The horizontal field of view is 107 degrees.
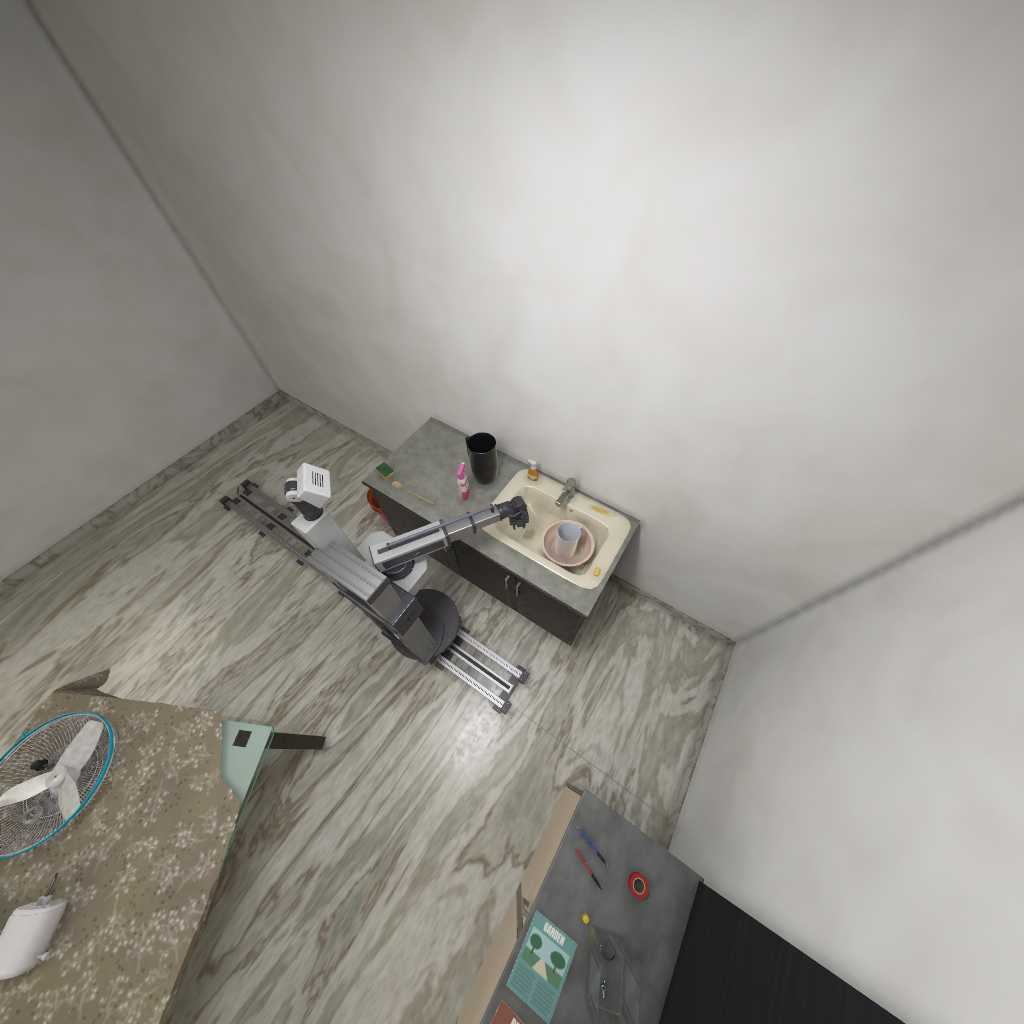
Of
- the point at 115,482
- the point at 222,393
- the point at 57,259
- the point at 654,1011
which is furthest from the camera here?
the point at 222,393

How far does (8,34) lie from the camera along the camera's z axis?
180.6 centimetres

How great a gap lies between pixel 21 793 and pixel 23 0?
11.658 ft

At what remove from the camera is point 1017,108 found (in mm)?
658

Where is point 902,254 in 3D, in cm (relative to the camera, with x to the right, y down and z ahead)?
(88.0, -58.1, 85.1)

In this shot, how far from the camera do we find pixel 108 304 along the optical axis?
8.177ft

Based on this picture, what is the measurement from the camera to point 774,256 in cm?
97.5

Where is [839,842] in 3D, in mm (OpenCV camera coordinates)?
(899, 907, 1037)

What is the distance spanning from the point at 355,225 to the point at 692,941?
115.05 inches

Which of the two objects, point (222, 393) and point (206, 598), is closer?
point (206, 598)

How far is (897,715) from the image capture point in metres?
1.070

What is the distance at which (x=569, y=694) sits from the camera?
2337 mm

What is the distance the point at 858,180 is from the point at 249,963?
11.601ft

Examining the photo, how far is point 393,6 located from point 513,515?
163.8 centimetres

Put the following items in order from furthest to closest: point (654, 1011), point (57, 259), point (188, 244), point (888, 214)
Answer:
point (188, 244)
point (57, 259)
point (654, 1011)
point (888, 214)

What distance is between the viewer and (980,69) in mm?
651

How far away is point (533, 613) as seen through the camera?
226.8cm

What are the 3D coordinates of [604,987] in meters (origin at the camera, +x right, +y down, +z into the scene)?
(0.282, 1.449, 1.150)

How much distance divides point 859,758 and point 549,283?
5.940 ft

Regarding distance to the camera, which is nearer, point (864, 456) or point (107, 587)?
point (864, 456)

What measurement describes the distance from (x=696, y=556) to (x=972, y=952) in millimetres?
1456

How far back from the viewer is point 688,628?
2.549 m

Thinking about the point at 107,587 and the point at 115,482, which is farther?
the point at 115,482
